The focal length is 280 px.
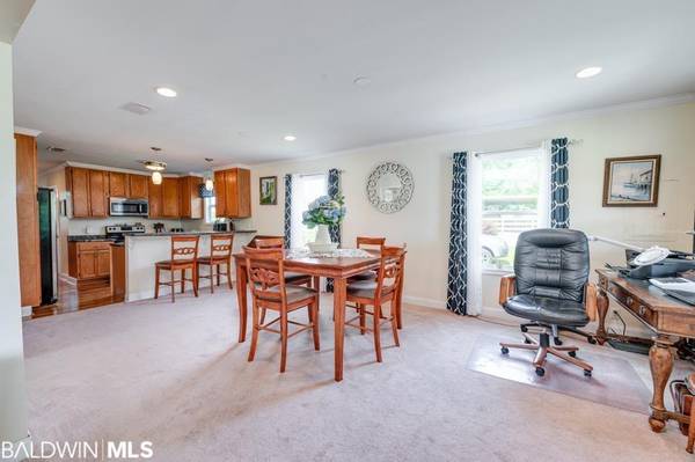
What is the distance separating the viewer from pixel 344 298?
7.20ft

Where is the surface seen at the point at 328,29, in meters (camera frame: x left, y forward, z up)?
(0.11, 1.69, 1.20)

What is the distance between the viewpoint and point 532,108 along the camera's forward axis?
2918mm

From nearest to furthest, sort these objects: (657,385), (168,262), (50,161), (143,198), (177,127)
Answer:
(657,385), (177,127), (168,262), (50,161), (143,198)

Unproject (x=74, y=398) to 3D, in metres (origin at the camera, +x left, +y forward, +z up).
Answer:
(1.82, 1.90, -1.12)

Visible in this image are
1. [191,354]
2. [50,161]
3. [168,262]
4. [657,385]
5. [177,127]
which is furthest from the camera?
[50,161]

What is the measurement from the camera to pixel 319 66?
2098 mm

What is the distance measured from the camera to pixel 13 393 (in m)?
1.37

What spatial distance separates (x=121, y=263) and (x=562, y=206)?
612 centimetres

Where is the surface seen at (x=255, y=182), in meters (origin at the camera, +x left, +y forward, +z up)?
(1.91, 5.90, 1.01)

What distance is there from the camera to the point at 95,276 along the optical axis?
5652mm

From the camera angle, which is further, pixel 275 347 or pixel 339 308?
pixel 275 347

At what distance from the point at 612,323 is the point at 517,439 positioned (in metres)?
2.34

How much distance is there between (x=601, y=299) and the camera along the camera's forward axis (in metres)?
2.66

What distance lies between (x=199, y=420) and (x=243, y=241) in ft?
14.5

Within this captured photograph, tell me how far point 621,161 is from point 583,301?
4.99 feet

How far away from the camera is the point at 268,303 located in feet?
7.89

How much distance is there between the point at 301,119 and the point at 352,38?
156cm

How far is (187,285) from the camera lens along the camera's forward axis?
16.3 ft

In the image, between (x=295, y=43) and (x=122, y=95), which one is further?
(x=122, y=95)

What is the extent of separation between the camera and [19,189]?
3.39 meters

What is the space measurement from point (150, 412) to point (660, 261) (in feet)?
12.0

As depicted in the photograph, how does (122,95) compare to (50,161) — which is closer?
(122,95)
